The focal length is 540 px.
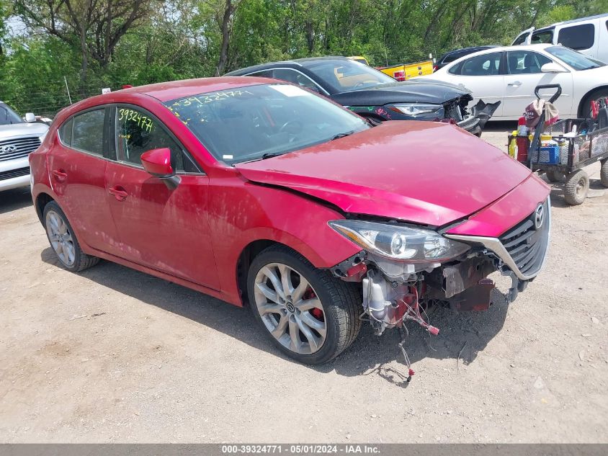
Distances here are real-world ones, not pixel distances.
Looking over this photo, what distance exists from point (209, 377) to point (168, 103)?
2045mm

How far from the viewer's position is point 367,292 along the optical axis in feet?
9.91

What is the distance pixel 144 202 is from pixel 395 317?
2.15 metres

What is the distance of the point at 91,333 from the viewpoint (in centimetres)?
434

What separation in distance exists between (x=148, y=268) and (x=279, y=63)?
5.50m

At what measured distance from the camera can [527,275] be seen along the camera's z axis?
3.19 metres

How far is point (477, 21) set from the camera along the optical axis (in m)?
37.1

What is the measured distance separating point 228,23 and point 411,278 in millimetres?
23296

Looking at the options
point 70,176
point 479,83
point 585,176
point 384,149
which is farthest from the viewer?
point 479,83

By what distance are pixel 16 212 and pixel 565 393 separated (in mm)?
8433

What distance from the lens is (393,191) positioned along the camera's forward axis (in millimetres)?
3056

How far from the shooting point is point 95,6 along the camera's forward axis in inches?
818

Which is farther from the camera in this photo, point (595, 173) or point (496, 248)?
point (595, 173)

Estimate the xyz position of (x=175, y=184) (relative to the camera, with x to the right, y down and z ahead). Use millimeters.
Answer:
(-910, -306, 3837)

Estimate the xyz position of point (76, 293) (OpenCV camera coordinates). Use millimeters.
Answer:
(-2161, 621, 5138)

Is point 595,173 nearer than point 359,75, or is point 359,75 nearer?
point 595,173

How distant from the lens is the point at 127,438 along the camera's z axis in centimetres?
308

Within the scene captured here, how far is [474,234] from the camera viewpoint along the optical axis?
9.55ft

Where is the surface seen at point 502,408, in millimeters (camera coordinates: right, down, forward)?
(1074, 974, 2931)

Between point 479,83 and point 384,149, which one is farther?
point 479,83

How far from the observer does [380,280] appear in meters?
3.01

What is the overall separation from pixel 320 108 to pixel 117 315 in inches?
97.1

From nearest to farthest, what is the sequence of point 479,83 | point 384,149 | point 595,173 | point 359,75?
point 384,149 < point 595,173 < point 359,75 < point 479,83
